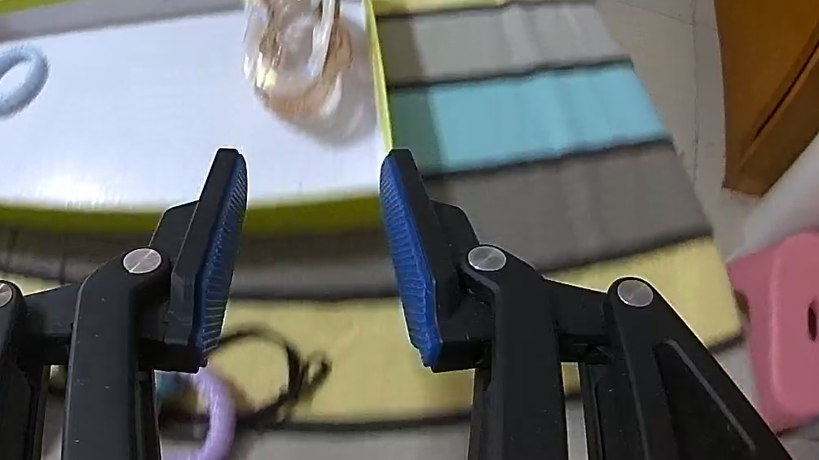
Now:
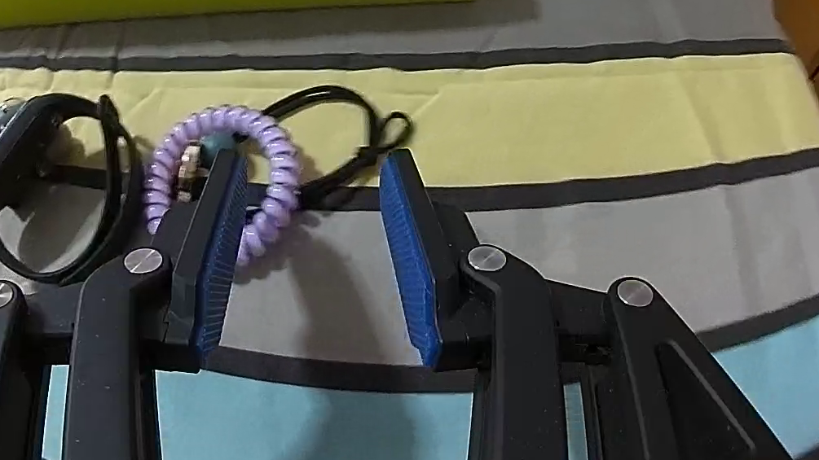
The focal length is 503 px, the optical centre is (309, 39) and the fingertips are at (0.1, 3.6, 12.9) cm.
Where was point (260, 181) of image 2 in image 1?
[201, 409]
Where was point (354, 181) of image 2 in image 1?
[281, 411]
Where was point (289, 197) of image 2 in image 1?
[227, 427]
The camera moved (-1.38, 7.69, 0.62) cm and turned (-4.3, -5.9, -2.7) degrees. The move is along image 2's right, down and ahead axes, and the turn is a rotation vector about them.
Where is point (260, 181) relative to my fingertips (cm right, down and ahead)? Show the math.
Match in image 1: (201, 409)
Lens distortion: too large to triangulate
Depth by eye ≈ 14.9 cm
Right of the camera = (x − centre x) × depth ÷ focal length = (260 − 309) × 14.9 ÷ 503 = -1.5 cm
Down from the camera = (y − centre y) × depth ÷ focal length = (181 − 39) × 14.9 ÷ 503 = 4.2 cm
From the fingertips = (right, down, depth) − fingertips = (-1.5, 4.2, 14.9) − (0.1, 3.6, 12.9) = (-1.6, 0.6, 2.0) cm
Between the fingers? no
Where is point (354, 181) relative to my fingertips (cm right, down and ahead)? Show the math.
Match in image 1: (281, 411)
Lens distortion: too large to triangulate
Depth by eye ≈ 14.4 cm
Right of the camera = (x − centre x) × depth ÷ focal length = (354 − 309) × 14.4 ÷ 503 = 1.3 cm
Down from the camera = (y − centre y) × depth ÷ focal length = (181 − 39) × 14.4 ÷ 503 = 4.1 cm
From the fingertips = (right, down, depth) − fingertips = (1.3, 4.1, 14.4) − (0.1, 3.6, 12.9) = (1.2, 0.5, 1.5) cm
Between the fingers? maybe
